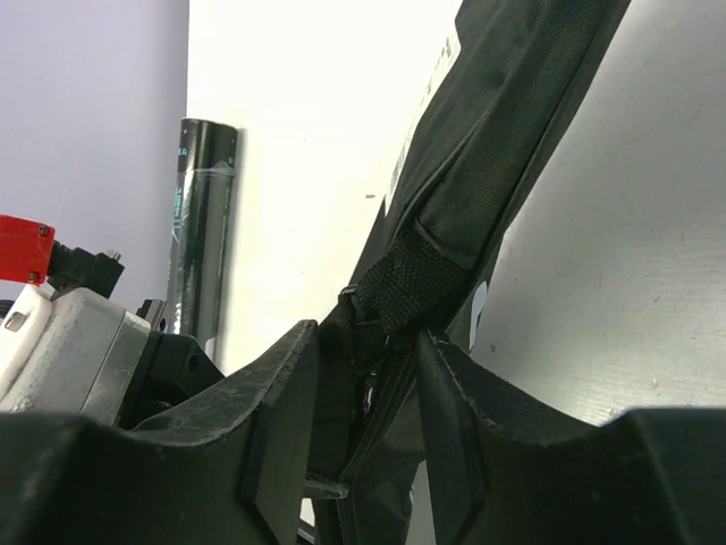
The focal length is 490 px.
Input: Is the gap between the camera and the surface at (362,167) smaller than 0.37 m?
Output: Nope
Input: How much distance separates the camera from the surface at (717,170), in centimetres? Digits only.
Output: 26.8
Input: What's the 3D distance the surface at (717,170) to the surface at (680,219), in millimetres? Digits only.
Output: 32
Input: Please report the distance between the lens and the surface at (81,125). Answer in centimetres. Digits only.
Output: 65.7
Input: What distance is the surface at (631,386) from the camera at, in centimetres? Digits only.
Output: 29.7
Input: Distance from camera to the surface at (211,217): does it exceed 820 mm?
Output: Nope
